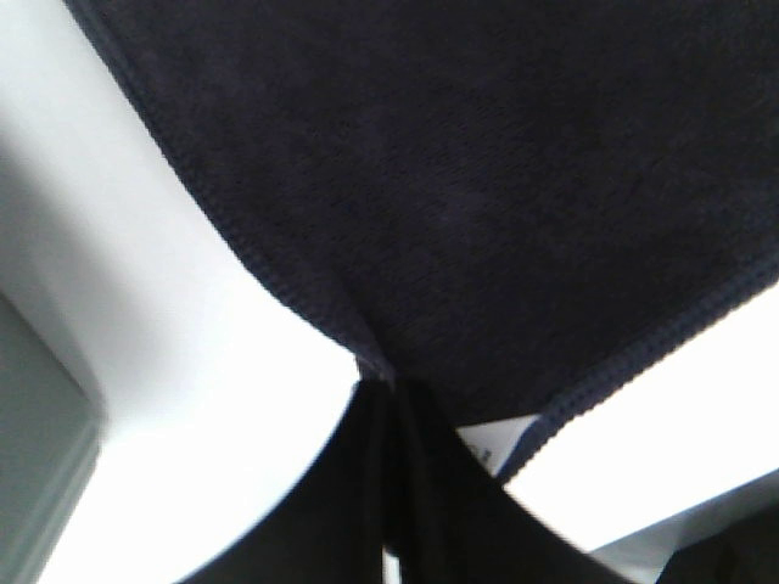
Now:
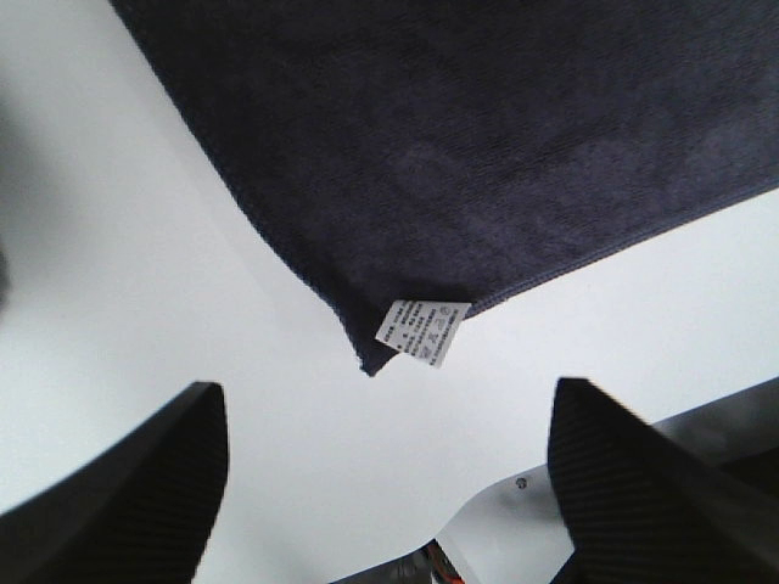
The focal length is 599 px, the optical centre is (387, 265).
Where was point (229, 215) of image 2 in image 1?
[310, 342]
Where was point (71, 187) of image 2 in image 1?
[168, 332]
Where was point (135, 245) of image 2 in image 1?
[226, 375]
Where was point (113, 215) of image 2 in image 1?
[206, 352]
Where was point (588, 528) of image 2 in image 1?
on the gripper
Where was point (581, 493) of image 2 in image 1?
on the gripper
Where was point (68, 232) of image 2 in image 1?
[167, 370]
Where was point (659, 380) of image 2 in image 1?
[727, 455]
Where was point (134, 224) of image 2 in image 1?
[225, 357]
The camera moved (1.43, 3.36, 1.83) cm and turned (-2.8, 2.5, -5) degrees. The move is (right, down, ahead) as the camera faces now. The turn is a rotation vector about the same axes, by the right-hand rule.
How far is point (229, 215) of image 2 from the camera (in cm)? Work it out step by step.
Match in image 1: (310, 342)
Lens distortion: small
Without the rotation = (310, 342) rotated by (2.8, -2.5, 5) degrees = (279, 305)
Parallax in y = 305 - 215 = 90 px
Pixels from centre = 305 - 265 = 40 px
Depth = (focal length * move down - pixels from centre * move ahead) / parallax = (599 * 3.36 - 40 * 1.83) / 90 = (2012.64 - 73.2) / 90 = 1939.44 / 90 = 21.5 cm
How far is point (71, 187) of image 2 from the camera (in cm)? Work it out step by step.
Match in image 1: (168, 332)
Lens distortion: small
Without the rotation = (168, 332) rotated by (2.8, -2.5, 5) degrees = (135, 283)
Parallax in y = 283 - 187 = 96 px
Pixels from centre = 283 - 265 = 18 px
Depth = (focal length * move down - pixels from centre * move ahead) / parallax = (599 * 3.36 - 18 * 1.83) / 96 = (2012.64 - 32.94) / 96 = 1979.7 / 96 = 20.6 cm
